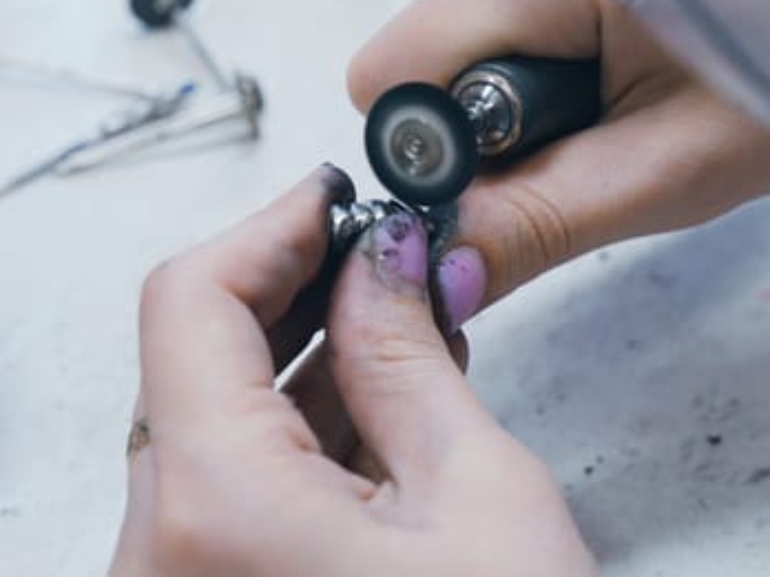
**Question:** What is the depth value of the dental handpiece? A rough figure will do. Spell it out.
**Answer:** Four hundred twenty millimetres

**Question:** What's the depth to pixel 36,348? A rough figure will do. Spell it out.
**Answer:** Five hundred five millimetres

**Question:** How far does the camera sit from pixel 706,328? A rough figure will do. Spell it out.
**Answer:** Four hundred eighty-eight millimetres

**Question:** Find the depth of pixel 552,434. A rough figure will do. Spell it out.
**Answer:** Four hundred sixty-three millimetres

**Question:** Is pixel 516,350 less than 780 millimetres from the camera? Reply YES or NO.
**Answer:** YES

**Question:** Could you tell me how far apart pixel 516,350 and the dental handpiece @ 476,122 really are? A rough figure will do. Spell it out.
**Answer:** Eighty-five millimetres

